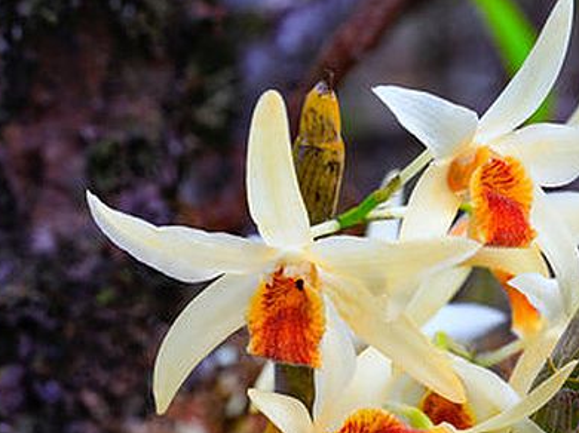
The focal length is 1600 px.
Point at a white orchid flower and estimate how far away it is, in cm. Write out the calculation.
Location: (284, 275)
Edges: (94, 218), (444, 355)
Size in pixels = sqrt((444 - 94)**2 + (355 - 218)**2) = 376 px
Real size ~ 5.6 cm
Distance = focal length * real size / size in pixels = 1600 * 5.6 / 376 = 23.8 cm
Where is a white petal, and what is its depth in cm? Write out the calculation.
Location: (180, 246)
Edges: (91, 215), (265, 267)
Size in pixels = sqrt((265 - 91)**2 + (267 - 215)**2) = 182 px
Real size ~ 2.7 cm
Distance = focal length * real size / size in pixels = 1600 * 2.7 / 182 = 23.7 cm
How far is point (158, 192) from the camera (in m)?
0.383
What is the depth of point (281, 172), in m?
0.237
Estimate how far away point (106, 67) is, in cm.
37.8
